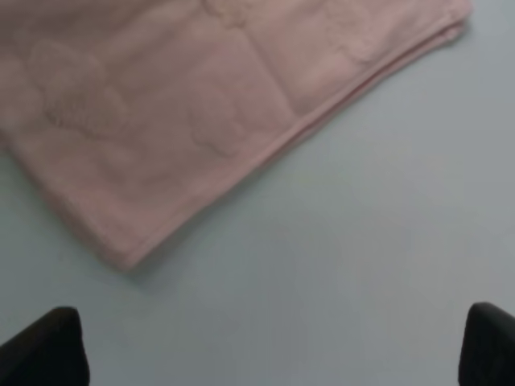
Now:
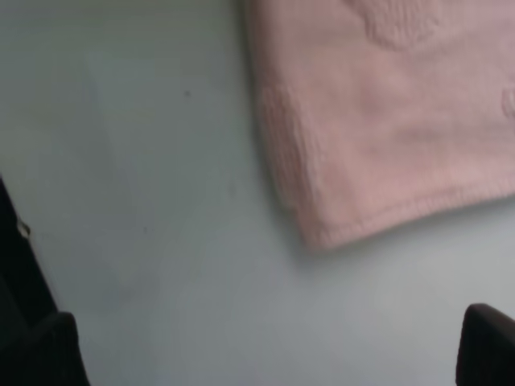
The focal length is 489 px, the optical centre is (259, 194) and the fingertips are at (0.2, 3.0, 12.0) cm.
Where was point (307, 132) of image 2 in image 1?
[77, 205]
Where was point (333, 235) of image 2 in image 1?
[129, 257]
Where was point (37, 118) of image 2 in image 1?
out of view
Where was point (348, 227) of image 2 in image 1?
[136, 249]
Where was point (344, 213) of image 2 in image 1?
[129, 241]
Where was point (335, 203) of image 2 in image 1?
[119, 238]
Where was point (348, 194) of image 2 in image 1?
[126, 229]
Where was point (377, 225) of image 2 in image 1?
[155, 240]
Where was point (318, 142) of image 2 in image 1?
[88, 208]
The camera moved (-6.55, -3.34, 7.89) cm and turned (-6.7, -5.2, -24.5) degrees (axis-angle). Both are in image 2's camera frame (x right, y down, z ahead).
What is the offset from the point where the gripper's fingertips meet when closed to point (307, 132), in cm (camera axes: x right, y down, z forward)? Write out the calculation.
Same point in image 1: (77, 205)
Lens distortion: small
Corrected for the turn = (77, 205) rotated by (6.7, 5.2, 24.5) degrees = (146, 84)
Shift in x = 146 − 307 = -161 px
Pixels from centre = 146 − 259 = -113 px
Depth = (focal length × move right − pixels from centre × move ahead) ÷ shift = (489 × (-6.55) − (-113) × 7.89) ÷ (-161) = (-3202.95 − (-891.57)) ÷ (-161) = -2311.38 ÷ (-161) = 14.4 cm
Right of the camera = (x − centre x) × depth ÷ focal length = (307 − 259) × 14.4 ÷ 489 = 1.4 cm
Down from the camera = (y − centre y) × depth ÷ focal length = (132 − 194) × 14.4 ÷ 489 = -1.8 cm
Offset = (right, down, depth) − fingertips = (1.4, -1.8, 14.4) − (0.2, 3.0, 12.0) = (1.2, -4.8, 2.4) cm
Between the fingers? no
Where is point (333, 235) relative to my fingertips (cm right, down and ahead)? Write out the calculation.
Same point in image 1: (129, 257)
Lens distortion: small
Corrected for the turn = (129, 257) rotated by (6.7, 5.2, 24.5) degrees = (172, 152)
Shift in x = 172 − 333 = -161 px
Pixels from centre = 172 − 259 = -87 px
Depth = (focal length × move right − pixels from centre × move ahead) ÷ shift = (489 × (-6.55) − (-87) × 7.89) ÷ (-161) = (-3202.95 − (-686.43)) ÷ (-161) = -2516.52 ÷ (-161) = 15.6 cm
Right of the camera = (x − centre x) × depth ÷ focal length = (333 − 259) × 15.6 ÷ 489 = 2.4 cm
Down from the camera = (y − centre y) × depth ÷ focal length = (235 − 194) × 15.6 ÷ 489 = 1.3 cm
Offset = (right, down, depth) − fingertips = (2.4, 1.3, 15.6) − (0.2, 3.0, 12.0) = (2.2, -1.7, 3.6) cm
Between the fingers? no
